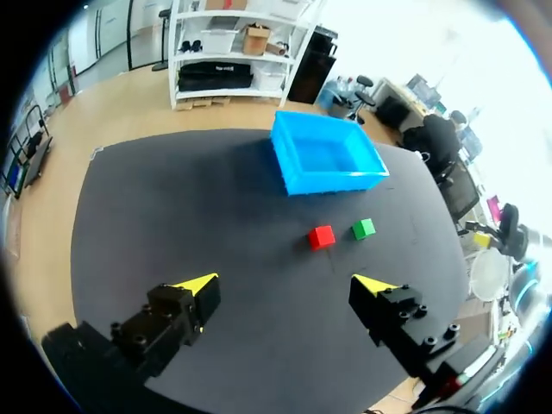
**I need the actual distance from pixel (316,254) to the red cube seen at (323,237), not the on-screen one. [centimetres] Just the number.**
3.5

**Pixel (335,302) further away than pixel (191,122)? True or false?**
False

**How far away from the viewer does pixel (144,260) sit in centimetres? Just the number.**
19.8

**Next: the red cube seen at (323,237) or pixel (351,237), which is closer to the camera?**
red cube seen at (323,237)

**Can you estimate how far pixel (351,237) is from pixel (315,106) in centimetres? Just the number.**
207.1

